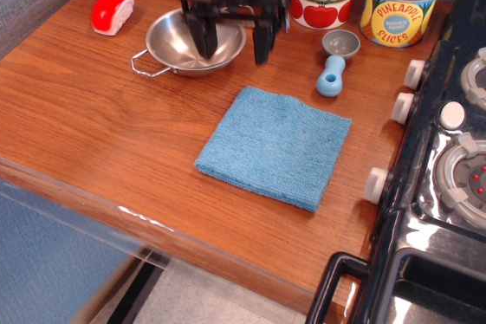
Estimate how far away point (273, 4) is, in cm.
44.8
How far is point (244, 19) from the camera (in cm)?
47.1
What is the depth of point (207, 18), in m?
0.485
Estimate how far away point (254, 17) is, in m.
0.466
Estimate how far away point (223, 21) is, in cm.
48.1
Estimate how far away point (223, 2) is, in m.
0.455
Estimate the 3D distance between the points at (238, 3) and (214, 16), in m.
0.034
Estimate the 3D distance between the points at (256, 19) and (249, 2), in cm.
2.1
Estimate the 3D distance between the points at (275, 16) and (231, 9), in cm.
4.2
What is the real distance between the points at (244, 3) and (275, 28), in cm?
3.6
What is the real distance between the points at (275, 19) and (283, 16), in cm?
0.9
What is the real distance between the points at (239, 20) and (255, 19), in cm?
1.6
